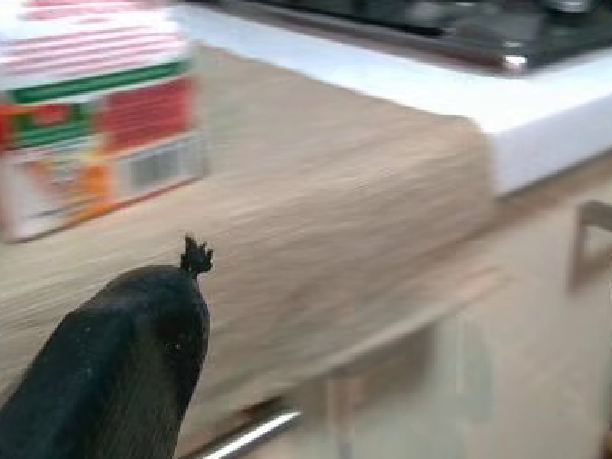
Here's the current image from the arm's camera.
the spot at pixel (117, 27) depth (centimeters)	20.0
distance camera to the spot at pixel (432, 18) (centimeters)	43.8
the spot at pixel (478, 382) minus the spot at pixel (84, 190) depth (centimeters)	18.2
